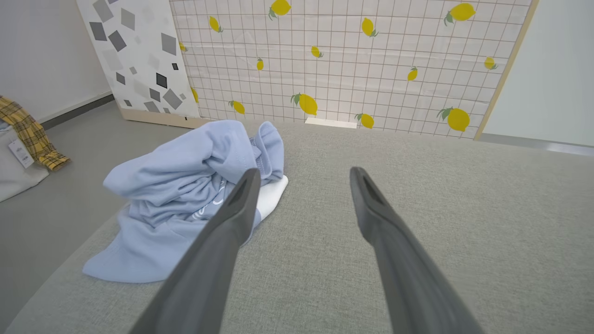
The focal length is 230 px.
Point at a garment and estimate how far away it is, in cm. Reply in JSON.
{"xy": [176, 182], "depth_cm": 23.2}
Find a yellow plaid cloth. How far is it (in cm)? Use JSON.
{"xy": [44, 154], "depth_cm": 91.6}
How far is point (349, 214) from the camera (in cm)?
26.5
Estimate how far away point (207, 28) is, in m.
0.897
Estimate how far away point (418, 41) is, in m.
0.750
